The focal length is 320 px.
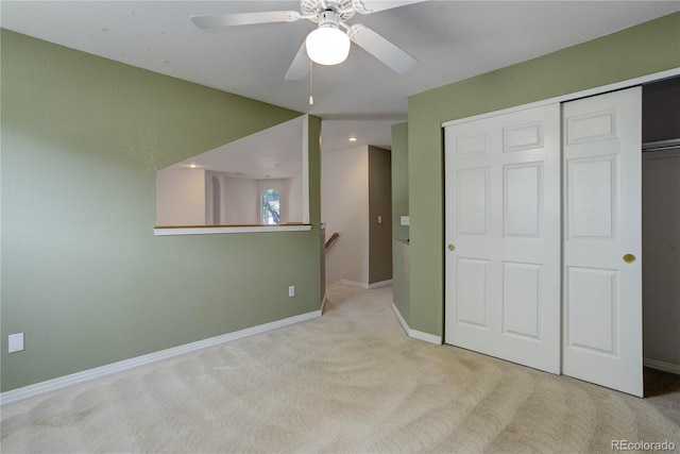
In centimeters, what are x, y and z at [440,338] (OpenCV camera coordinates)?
(89, 98, 284)

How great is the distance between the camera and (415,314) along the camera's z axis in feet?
9.88

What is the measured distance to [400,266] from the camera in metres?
3.54

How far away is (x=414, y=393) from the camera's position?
6.57 ft

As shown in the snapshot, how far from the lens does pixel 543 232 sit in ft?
7.63

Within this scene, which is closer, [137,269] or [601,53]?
[601,53]

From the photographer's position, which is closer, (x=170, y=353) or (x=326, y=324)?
(x=170, y=353)

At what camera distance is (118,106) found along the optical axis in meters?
2.36

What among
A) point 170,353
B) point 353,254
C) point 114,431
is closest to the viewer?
point 114,431

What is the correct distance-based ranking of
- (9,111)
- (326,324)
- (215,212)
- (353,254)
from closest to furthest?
(9,111) < (326,324) < (353,254) < (215,212)

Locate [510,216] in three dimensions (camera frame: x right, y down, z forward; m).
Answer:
(1.31, -0.08, 2.48)

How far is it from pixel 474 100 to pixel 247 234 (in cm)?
232

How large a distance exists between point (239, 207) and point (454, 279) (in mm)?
7196

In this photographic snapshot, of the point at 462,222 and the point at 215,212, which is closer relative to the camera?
the point at 462,222

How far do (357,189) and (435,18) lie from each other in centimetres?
356

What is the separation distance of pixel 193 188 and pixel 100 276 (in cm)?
490

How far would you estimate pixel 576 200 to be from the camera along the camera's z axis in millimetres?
2197

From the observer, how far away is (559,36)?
2.05m

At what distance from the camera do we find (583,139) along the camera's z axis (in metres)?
2.16

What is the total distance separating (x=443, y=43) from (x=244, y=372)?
264cm

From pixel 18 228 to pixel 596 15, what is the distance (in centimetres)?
367

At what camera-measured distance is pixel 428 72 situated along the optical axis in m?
2.55

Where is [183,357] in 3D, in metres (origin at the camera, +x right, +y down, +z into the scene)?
(-1.26, 1.05, 2.58)
